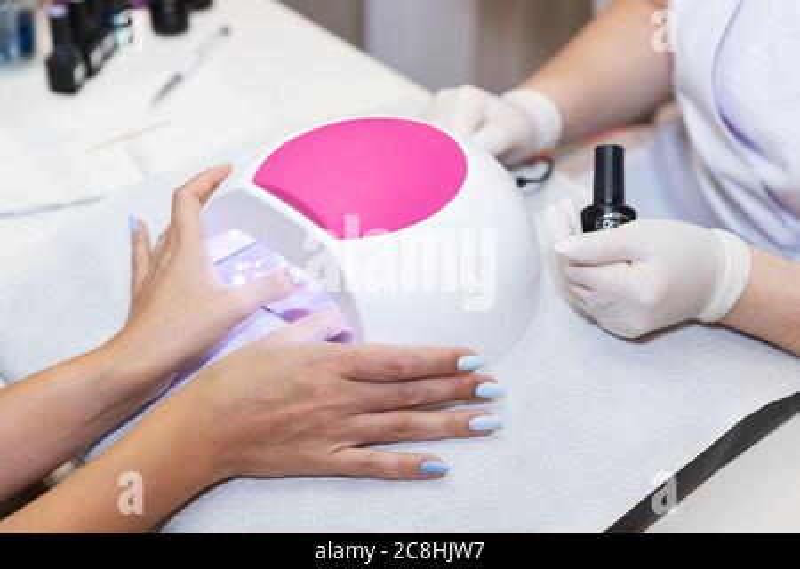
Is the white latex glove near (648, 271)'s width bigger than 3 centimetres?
yep
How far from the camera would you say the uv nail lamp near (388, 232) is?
86.2 centimetres
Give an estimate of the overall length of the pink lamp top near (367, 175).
13.6 centimetres
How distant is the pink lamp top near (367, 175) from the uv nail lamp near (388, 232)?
4.9 centimetres
